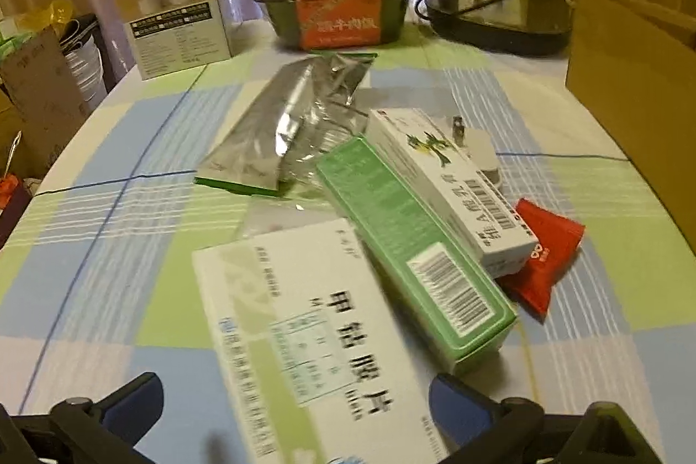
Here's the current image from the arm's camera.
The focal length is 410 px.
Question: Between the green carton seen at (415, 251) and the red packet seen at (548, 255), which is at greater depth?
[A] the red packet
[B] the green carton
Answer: [A] the red packet

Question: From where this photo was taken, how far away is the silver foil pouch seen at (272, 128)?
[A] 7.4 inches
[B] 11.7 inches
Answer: [B] 11.7 inches

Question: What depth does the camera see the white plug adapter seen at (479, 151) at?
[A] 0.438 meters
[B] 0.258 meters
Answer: [B] 0.258 meters

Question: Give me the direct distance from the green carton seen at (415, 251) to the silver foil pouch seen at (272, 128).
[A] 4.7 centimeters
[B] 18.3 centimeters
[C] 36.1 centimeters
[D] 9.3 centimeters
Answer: [B] 18.3 centimeters

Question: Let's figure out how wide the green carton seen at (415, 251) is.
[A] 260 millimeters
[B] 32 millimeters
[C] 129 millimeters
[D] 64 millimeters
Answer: [B] 32 millimeters

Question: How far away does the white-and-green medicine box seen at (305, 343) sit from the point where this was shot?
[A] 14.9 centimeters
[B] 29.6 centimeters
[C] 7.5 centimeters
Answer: [A] 14.9 centimeters

